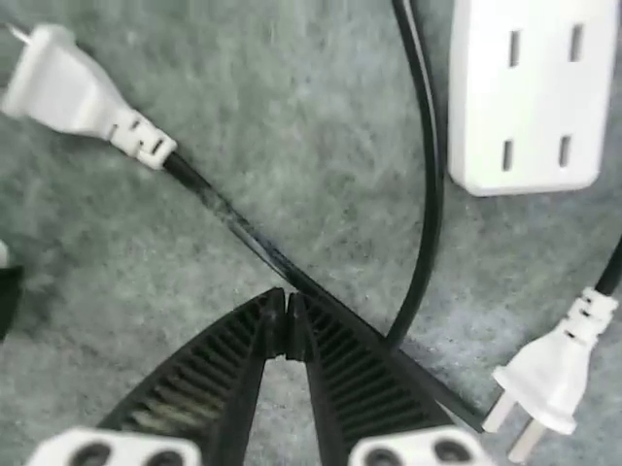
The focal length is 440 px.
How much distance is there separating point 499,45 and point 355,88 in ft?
0.15

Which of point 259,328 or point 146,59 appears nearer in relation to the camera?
point 259,328

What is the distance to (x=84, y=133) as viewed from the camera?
0.13 meters

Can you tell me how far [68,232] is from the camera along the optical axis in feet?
0.47

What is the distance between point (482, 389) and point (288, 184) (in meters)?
0.10

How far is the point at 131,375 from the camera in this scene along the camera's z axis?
155mm

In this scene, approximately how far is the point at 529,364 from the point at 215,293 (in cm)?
9.9

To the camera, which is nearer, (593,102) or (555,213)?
(593,102)

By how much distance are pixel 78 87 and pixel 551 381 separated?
154 mm

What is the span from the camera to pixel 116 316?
0.15 meters

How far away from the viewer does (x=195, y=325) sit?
15.0 cm

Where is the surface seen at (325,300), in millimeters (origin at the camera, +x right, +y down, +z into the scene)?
(6, 23, 143)

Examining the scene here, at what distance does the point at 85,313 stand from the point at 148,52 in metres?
0.09

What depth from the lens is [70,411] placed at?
160 mm

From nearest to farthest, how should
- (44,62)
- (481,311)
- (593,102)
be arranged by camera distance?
(593,102)
(44,62)
(481,311)

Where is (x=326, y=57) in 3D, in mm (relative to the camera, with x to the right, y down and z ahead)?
(6, -50, 128)

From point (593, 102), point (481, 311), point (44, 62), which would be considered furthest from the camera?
point (481, 311)

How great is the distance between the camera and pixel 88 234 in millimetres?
144

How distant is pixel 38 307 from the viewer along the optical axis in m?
0.15

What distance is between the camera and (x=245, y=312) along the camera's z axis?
0.12 m

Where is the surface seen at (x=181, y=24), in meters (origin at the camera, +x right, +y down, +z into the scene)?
(-0.036, -0.059, 0.129)

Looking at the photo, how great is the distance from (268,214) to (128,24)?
0.226ft
